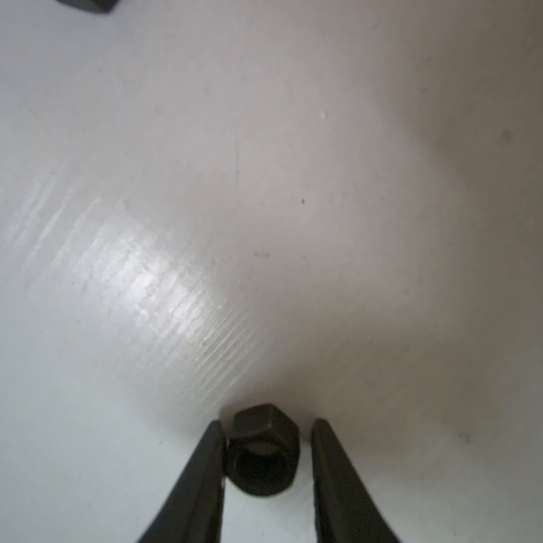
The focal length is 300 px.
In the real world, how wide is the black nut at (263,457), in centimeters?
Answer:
2.0 cm
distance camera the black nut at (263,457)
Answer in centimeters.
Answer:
9.2 cm
